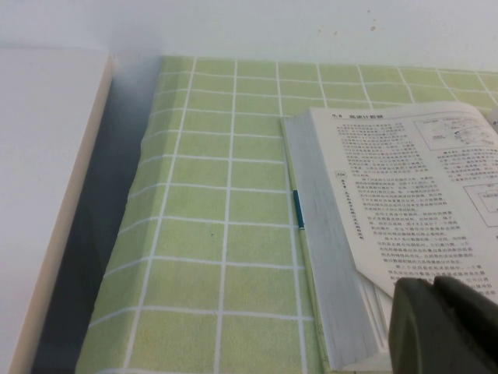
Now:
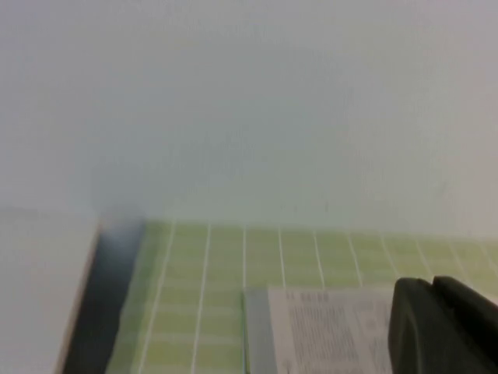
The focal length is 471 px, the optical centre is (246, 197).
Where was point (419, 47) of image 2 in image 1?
out of view
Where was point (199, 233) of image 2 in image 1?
[225, 69]
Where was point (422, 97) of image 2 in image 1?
out of view
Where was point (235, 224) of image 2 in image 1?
[266, 59]
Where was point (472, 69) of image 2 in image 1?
out of view
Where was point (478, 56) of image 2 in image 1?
out of view
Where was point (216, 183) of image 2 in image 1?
out of view
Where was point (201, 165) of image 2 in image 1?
out of view
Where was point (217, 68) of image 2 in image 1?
out of view
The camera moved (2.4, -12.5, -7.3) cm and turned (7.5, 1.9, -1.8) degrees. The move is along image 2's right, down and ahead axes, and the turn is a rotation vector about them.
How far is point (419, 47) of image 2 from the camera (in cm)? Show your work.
Same point in image 1: out of view, so can't triangulate
Estimated depth ≈ 51.6 cm
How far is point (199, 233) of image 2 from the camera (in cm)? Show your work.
Same point in image 1: (225, 69)
Lens distortion: small
With the camera's turn undone = (225, 69) rotated by (-7.5, -1.9, 1.8) degrees = (213, 132)
Parallax in y = 132 - 233 = -101 px
Pixels from centre = 132 - 197 = -65 px
Depth = (focal length · move down - pixels from centre · move ahead) / parallax = (471 · (-12.5) - (-65) · (-7.3)) / (-101) = (-5887.5 - 474.5) / (-101) = -6362 / (-101) = 63.0 cm
